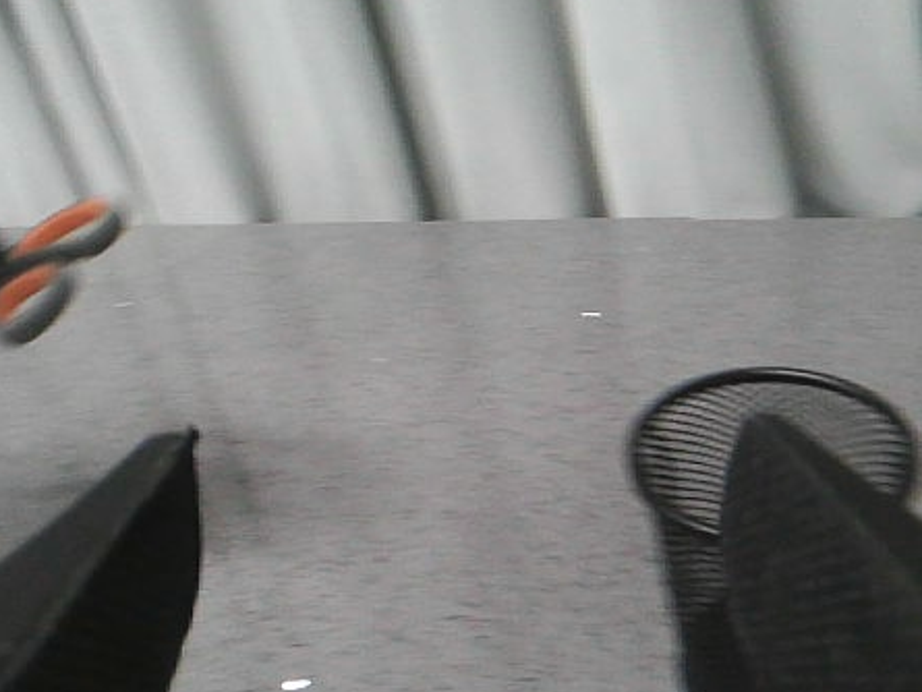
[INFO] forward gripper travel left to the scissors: 293 millimetres.
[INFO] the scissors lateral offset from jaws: Left 181 millimetres.
